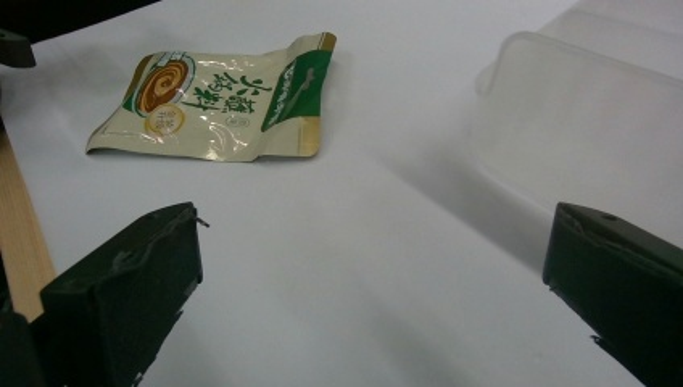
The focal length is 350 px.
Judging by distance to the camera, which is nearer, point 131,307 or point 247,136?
point 131,307

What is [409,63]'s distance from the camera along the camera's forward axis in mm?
287

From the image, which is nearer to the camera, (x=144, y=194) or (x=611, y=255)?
(x=611, y=255)

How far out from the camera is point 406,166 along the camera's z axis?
0.715 feet

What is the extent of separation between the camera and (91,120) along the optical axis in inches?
10.98

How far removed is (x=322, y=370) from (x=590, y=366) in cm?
11.1

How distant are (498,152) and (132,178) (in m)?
0.23

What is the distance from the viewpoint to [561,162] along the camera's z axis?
16.2 centimetres

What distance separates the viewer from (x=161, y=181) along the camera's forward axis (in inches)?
9.07

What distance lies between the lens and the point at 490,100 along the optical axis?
0.17 meters

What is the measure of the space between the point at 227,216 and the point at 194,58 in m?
0.16

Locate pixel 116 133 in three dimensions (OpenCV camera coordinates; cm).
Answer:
(-16.0, -4.4, 24.9)

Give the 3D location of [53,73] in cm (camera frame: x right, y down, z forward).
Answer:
(-27.2, -11.5, 32.9)

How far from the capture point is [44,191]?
234mm

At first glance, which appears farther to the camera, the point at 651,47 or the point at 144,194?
the point at 651,47

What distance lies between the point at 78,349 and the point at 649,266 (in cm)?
9.8

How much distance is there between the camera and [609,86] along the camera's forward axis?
0.413 ft
